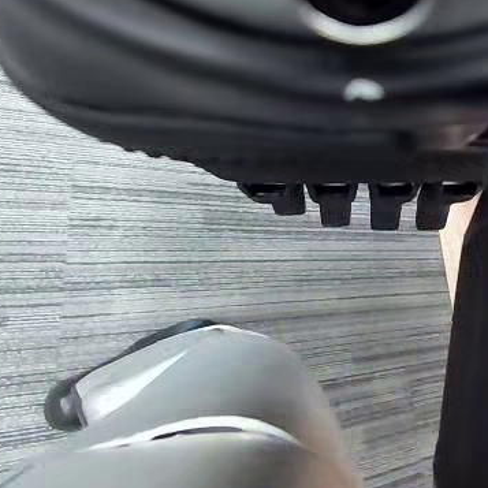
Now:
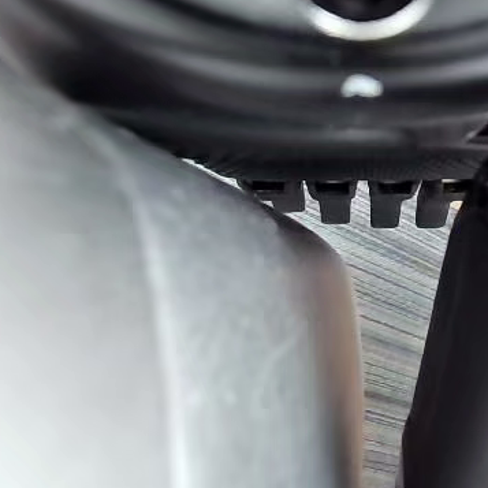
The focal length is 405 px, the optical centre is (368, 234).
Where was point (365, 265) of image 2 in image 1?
[335, 256]
